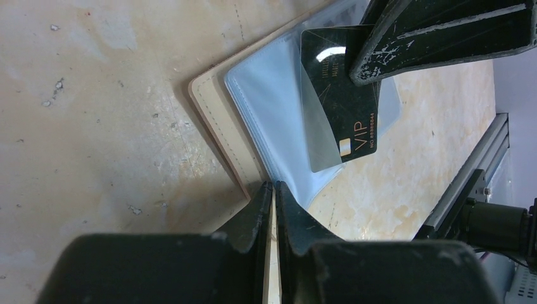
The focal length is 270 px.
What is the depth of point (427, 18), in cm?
12.3
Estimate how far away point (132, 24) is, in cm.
10.9
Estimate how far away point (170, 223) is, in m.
0.12
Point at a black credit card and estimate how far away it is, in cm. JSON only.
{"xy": [330, 47], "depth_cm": 15.1}
